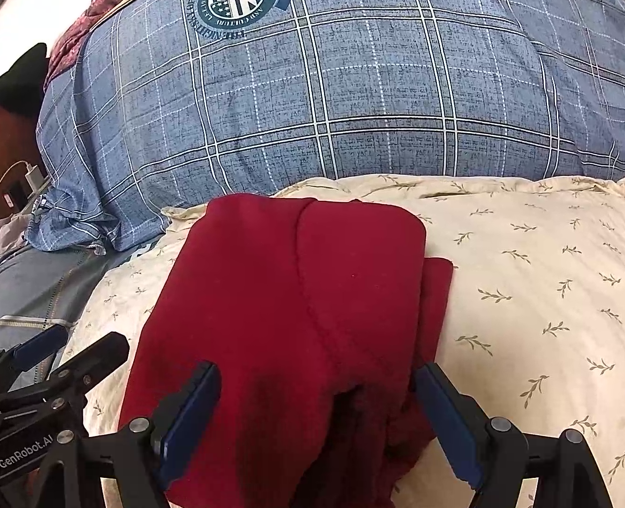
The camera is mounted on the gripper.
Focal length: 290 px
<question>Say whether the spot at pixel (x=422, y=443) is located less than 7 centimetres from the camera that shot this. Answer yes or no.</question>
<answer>No.</answer>
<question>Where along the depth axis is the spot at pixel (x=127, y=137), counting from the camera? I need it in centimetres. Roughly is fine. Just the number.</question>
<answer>37</answer>
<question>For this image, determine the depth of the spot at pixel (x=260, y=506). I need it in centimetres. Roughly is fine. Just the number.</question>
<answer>9</answer>
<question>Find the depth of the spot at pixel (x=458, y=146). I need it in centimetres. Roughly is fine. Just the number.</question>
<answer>31</answer>
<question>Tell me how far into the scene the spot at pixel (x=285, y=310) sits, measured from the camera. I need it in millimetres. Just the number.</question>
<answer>164</answer>
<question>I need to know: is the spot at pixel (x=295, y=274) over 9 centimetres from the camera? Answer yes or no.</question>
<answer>Yes.</answer>
